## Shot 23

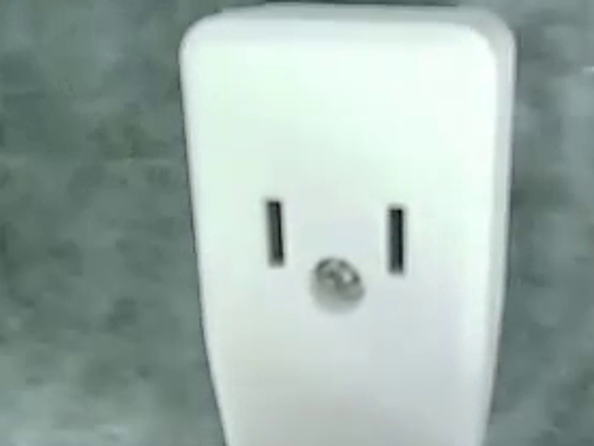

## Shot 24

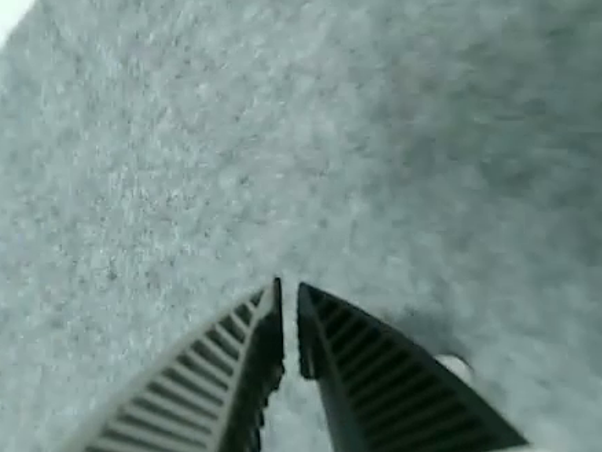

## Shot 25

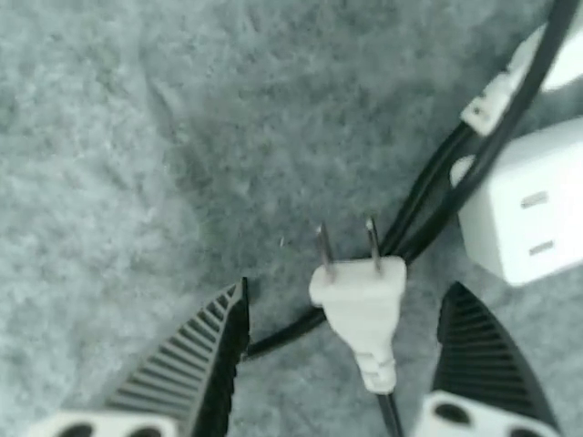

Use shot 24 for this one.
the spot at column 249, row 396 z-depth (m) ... 0.101
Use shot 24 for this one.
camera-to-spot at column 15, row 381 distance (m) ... 0.275
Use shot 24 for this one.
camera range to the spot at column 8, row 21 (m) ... 0.286
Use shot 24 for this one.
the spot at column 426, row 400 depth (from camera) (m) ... 0.093
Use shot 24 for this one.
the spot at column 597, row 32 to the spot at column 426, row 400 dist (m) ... 0.115
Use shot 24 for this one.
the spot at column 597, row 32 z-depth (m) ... 0.155
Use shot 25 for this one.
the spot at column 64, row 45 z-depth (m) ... 0.102
